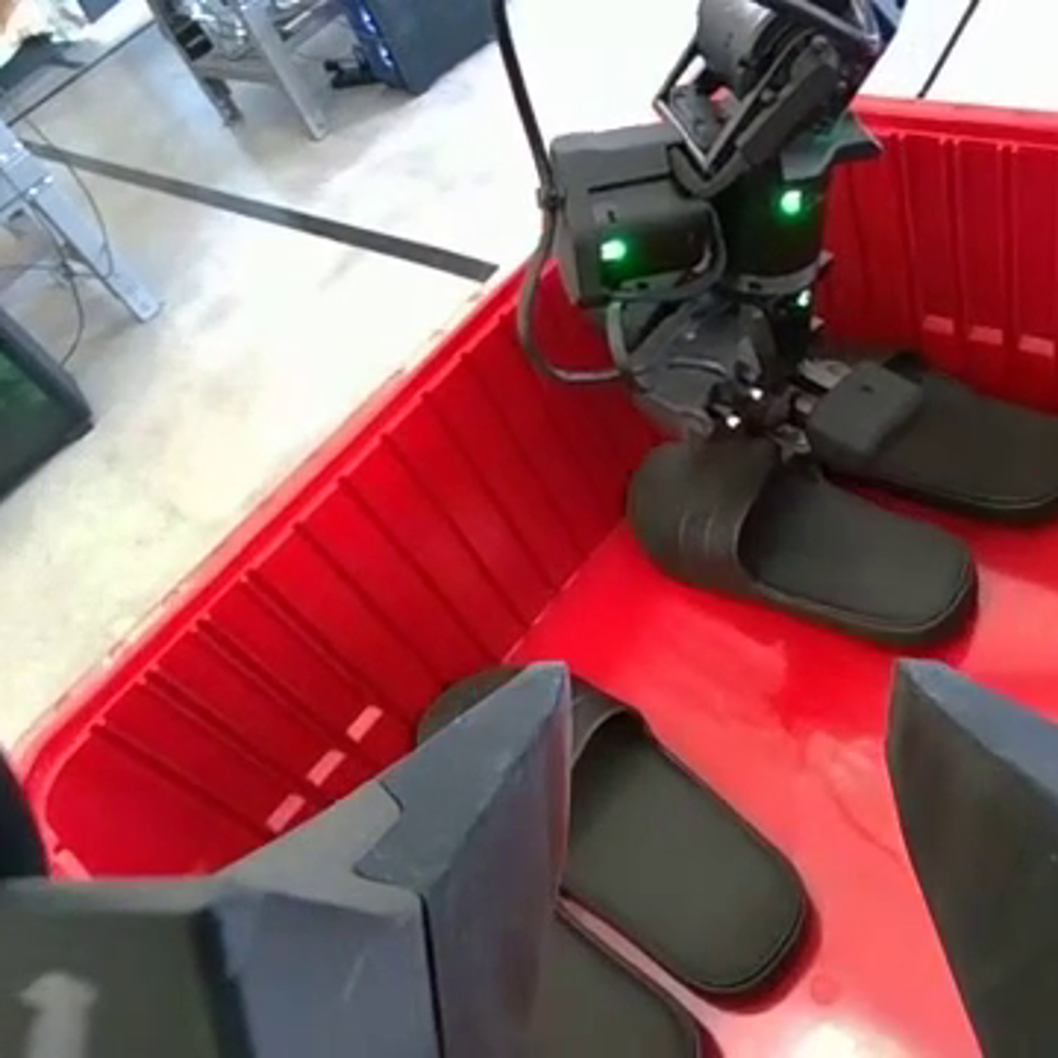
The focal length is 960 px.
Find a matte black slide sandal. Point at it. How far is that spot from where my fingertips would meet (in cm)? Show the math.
Where the fingertips would meet: pixel (735, 705), depth ~ 11.0 cm
Matte black slide sandal: pixel (762, 533), depth ~ 59.0 cm
Forward = object depth - fingertip depth = 59.0 - 11.0 = 48.0 cm
Right of the fingertips ~ 6.1 cm
Down from the fingertips ~ -2.3 cm
Total distance = sqrt(forward**2 + right**2 + down**2) = sqrt(48.0**2 + 6.1**2 + (-2.3)**2) = 48.4 cm
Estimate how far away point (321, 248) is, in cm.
281.7
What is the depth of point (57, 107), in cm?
440.7
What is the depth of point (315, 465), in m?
0.479
